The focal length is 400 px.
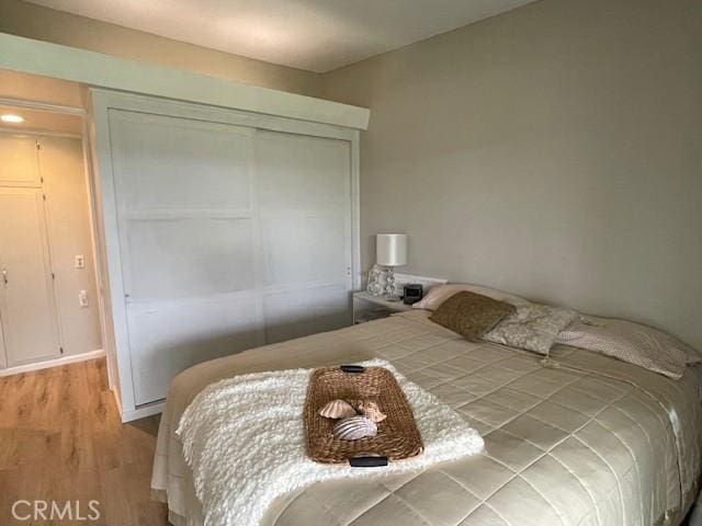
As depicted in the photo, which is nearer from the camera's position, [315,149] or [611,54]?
[611,54]

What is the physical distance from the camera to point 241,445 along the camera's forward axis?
1203mm

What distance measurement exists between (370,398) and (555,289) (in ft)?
5.26

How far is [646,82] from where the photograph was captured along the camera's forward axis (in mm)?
2059

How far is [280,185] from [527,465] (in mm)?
2676

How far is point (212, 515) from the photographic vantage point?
109 centimetres

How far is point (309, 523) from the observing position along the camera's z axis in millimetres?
969

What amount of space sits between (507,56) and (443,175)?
867 millimetres

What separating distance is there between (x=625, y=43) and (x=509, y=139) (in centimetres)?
75

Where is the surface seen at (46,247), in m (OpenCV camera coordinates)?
(-2.70, -0.14, 3.55)

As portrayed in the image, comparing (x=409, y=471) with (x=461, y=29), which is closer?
(x=409, y=471)

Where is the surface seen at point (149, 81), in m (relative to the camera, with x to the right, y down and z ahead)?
(-1.25, -1.13, 2.49)

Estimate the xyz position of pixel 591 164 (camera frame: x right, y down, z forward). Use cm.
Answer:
(137, -56, 227)

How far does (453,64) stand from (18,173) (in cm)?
364

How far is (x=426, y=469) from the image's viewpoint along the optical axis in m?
1.11

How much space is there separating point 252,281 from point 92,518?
68.5 inches

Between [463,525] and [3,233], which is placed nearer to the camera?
[463,525]

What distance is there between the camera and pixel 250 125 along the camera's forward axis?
9.95 feet

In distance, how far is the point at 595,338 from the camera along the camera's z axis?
6.57ft

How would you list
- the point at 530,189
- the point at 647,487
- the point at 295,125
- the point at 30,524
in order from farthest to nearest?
the point at 295,125 > the point at 530,189 > the point at 30,524 > the point at 647,487

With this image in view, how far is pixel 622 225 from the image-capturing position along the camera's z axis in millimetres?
2184

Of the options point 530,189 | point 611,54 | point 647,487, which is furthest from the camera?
point 530,189

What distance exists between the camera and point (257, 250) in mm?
3186
